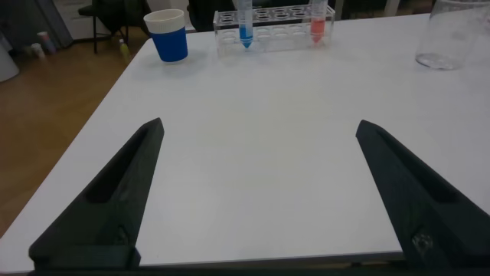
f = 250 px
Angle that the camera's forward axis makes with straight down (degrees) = 47
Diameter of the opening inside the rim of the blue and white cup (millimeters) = 68
